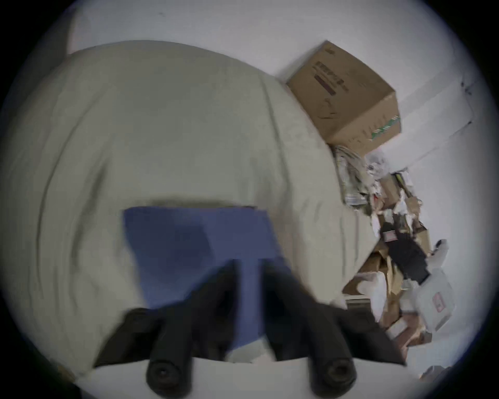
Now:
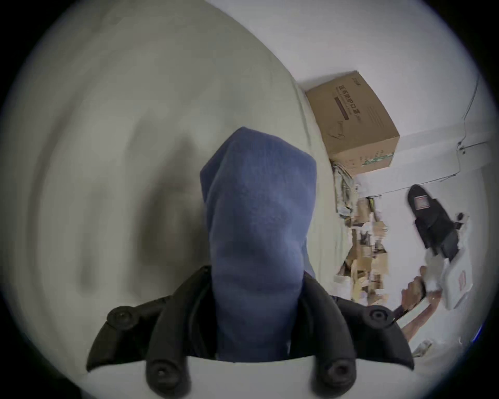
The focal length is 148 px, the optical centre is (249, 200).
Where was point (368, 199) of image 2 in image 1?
[394, 175]
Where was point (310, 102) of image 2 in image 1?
[293, 91]
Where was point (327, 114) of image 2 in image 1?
[312, 96]
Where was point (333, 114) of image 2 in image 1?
[318, 94]
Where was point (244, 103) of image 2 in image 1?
[152, 135]
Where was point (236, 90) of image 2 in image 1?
[145, 126]
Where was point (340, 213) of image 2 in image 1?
[350, 204]
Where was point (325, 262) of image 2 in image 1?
[320, 273]
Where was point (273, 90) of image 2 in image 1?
[210, 99]
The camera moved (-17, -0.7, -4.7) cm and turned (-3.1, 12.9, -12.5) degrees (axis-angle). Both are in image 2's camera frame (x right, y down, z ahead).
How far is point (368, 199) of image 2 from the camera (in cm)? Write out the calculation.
Same point in image 1: (394, 175)
Lens distortion: too large to triangulate
Depth by eye: about 210.7 cm
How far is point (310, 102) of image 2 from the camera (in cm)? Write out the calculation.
Same point in image 1: (293, 91)
Lens distortion: too large to triangulate
Depth by eye: about 87.1 cm
